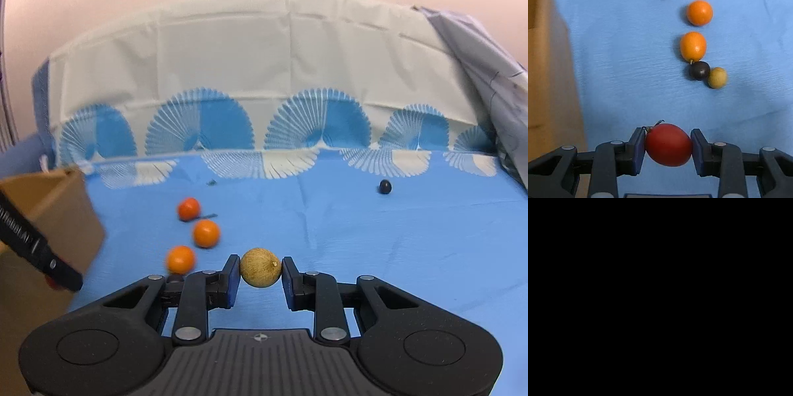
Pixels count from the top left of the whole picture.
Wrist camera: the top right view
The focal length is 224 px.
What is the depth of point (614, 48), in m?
0.29
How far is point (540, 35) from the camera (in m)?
0.15
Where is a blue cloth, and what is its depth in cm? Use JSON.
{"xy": [621, 47], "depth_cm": 28.8}
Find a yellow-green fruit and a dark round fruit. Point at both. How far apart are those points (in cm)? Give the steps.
Yellow-green fruit: at (717, 77), depth ~ 27.4 cm
Dark round fruit: at (699, 70), depth ~ 27.4 cm
Offset across the image ~ 2.4 cm
Depth offset = 27.4 - 27.4 = 0.0 cm
Total distance = sqrt(offset across the image**2 + depth offset**2) = sqrt(2.4**2 + 0.0**2) = 2.4 cm
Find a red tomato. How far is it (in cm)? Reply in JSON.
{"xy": [668, 144], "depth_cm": 12.6}
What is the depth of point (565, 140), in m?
0.16
